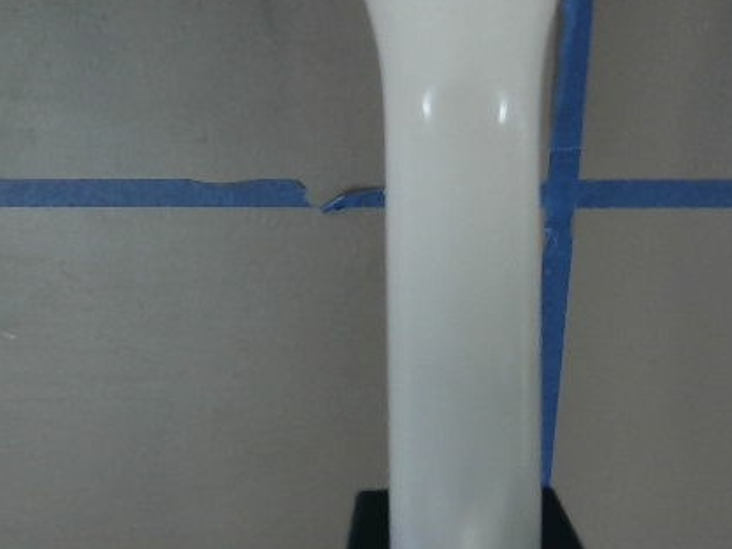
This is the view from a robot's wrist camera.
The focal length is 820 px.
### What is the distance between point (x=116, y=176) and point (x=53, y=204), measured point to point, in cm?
2.6cm

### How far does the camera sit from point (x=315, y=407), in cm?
30.9cm

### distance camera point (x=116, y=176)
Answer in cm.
27.1cm

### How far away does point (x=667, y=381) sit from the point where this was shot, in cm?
29.1cm

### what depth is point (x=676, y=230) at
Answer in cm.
26.4cm

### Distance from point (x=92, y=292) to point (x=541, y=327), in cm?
15.9cm

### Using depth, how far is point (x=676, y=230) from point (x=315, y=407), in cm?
14.4cm

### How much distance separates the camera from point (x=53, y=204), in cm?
27.8cm

